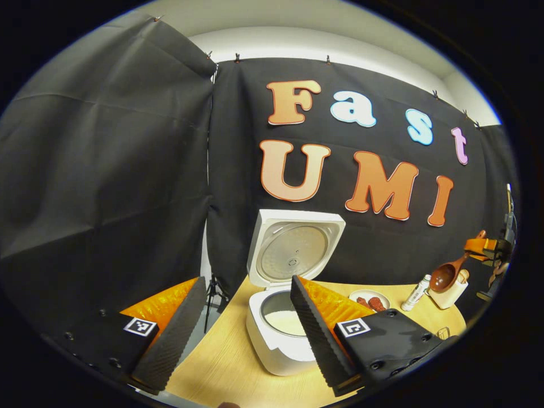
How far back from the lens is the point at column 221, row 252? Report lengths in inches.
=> 38.5
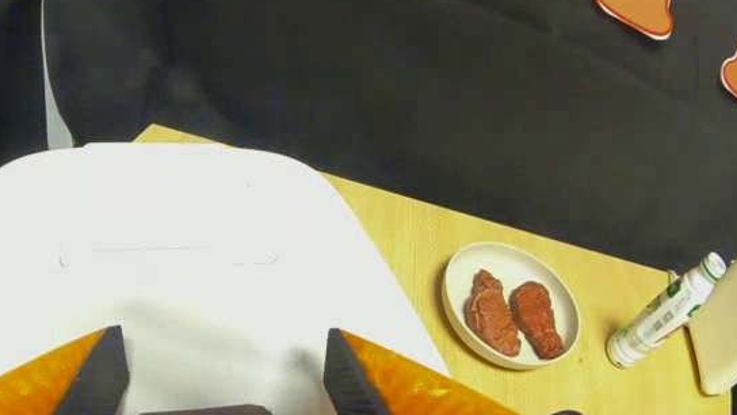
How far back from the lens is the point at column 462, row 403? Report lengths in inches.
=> 4.5
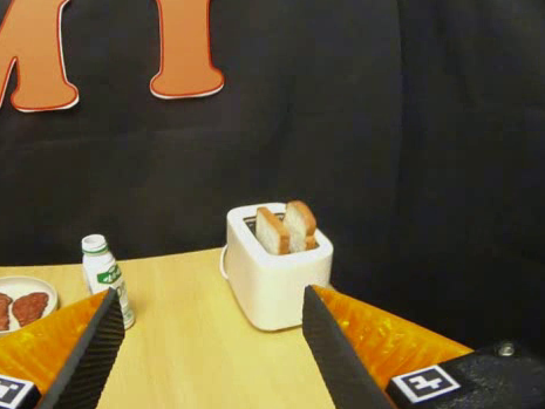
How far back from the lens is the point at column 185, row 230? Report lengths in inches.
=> 35.3
